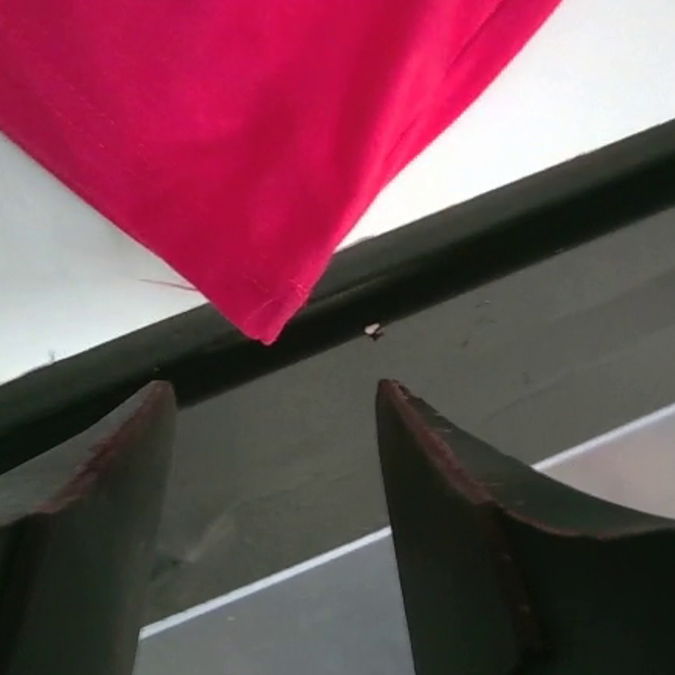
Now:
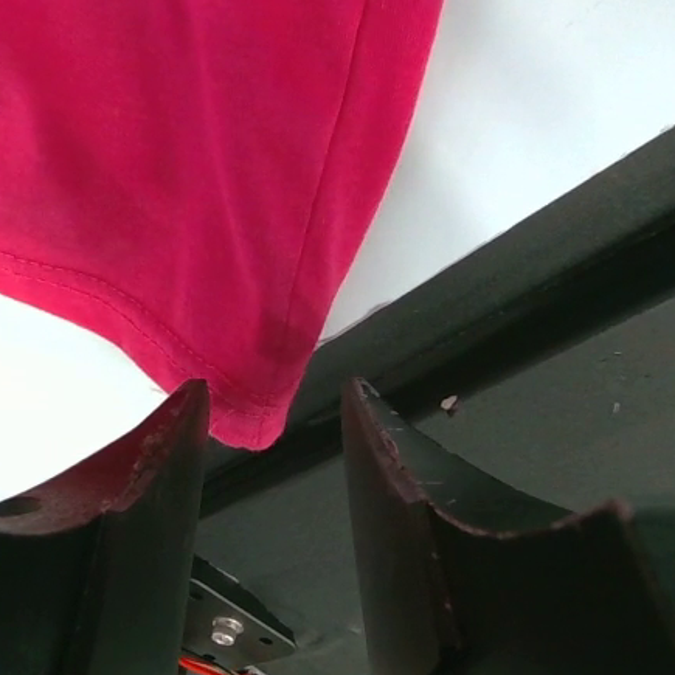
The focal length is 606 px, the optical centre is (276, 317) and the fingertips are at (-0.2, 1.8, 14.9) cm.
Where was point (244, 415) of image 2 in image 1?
[278, 306]
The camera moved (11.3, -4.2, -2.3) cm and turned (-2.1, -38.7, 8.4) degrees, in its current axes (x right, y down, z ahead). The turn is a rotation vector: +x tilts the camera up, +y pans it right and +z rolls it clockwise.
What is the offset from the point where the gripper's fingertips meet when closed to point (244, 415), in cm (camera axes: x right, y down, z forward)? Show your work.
In image 1: (278, 306)
Lens distortion: small
Corrected for the turn = (278, 306) rotated by (2.1, 38.7, -8.4) degrees = (759, 239)
Disparity in x = 759 - 244 = 515 px
Pixels from centre = 759 - 276 = 483 px
Depth = (focal length · move right - pixels from centre · move ahead) / disparity = (606 · 11.3 - 483 · (-2.3)) / 515 = (6847.8 - (-1110.9)) / 515 = 7958.7 / 515 = 15.5 cm
Right of the camera = (x - centre x) · depth / focal length = (244 - 276) · 15.5 / 606 = -0.8 cm
Down from the camera = (y - centre y) · depth / focal length = (415 - 317) · 15.5 / 606 = 2.5 cm
From the fingertips = (right, down, depth) - fingertips = (-0.8, 2.5, 15.5) - (-0.2, 1.8, 14.9) = (-0.6, 0.7, 0.6) cm
Is that point where the fingertips would close? yes
